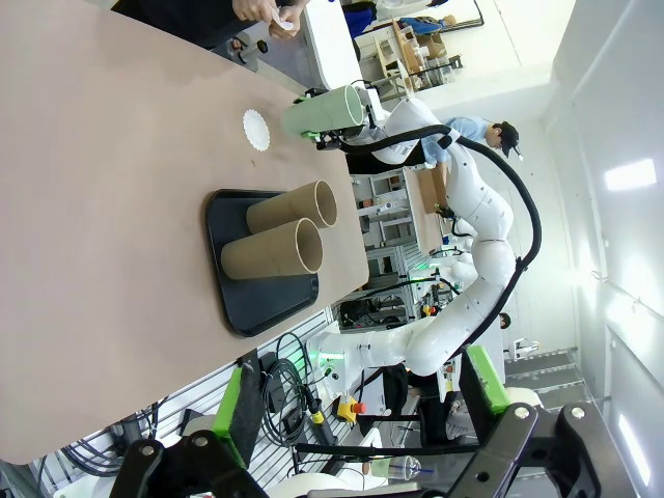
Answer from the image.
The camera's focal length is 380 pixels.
**How far is the point at (370, 218) from where the picture was taken, in centimeters? No need to be exact.**
322 centimetres

**Nearer to camera: the point at (331, 159), or the point at (90, 19)?**
the point at (90, 19)

**please estimate depth for the point at (577, 441)
I need it in centimeters. No need to be exact.**
8 centimetres

**distance camera the point at (439, 276)
I need it in centimeters. No need to be exact.**
255 centimetres

**How far is the point at (361, 265) from me, looking through this camera, in centimeters? No need to be exact.**
122 centimetres

**What's the camera depth reading for the point at (102, 364), in centimeters? No need to be exact.**
38 centimetres

**Estimate the real-world distance between the point at (102, 364) and the point at (577, 441). I need it in centimeters. No need to be exact.**
47 centimetres

